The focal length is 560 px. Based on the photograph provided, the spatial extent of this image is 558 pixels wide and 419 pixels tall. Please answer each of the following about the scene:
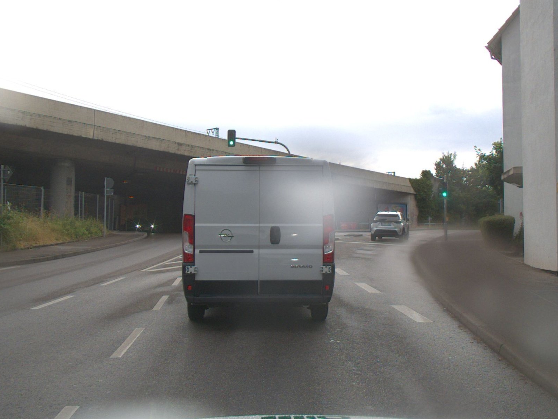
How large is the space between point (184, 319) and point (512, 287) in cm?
660

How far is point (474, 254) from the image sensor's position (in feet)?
60.2

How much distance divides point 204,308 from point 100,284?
5.58 metres

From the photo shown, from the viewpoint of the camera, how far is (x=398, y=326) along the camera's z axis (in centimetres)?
765

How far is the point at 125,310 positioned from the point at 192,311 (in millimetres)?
2207

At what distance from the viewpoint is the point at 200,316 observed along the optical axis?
25.7ft

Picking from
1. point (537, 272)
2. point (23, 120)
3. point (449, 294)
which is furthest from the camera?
point (23, 120)

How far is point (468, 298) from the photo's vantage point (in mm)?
9511

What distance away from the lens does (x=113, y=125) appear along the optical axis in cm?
3568

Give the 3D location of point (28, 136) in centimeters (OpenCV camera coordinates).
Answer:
(-1497, -418, 3358)

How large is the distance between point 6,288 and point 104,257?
807 centimetres

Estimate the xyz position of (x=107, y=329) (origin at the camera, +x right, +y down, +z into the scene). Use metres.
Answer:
(-2.26, 1.51, 7.44)

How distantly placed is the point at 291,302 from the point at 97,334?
2461 mm

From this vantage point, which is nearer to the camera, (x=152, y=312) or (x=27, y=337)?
(x=27, y=337)

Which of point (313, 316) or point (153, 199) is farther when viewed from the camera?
point (153, 199)

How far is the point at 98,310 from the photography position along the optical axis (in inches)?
345

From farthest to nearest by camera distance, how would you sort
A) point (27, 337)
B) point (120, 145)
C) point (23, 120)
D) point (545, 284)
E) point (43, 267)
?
point (120, 145) → point (23, 120) → point (43, 267) → point (545, 284) → point (27, 337)

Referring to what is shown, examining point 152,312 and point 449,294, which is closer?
point 152,312

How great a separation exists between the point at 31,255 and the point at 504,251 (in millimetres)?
16302

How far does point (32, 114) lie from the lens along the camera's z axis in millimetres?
31379

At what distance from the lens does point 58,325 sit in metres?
7.70

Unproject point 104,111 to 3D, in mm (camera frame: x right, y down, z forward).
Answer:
(-10954, -5866, 35305)

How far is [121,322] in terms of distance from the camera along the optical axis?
25.7 ft
